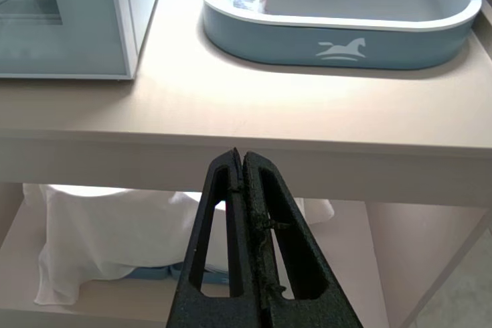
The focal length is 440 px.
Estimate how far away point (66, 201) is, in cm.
75.2
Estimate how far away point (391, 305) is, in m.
0.823
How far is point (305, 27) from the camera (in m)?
0.493
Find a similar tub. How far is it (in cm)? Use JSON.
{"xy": [375, 6], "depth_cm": 61.8}
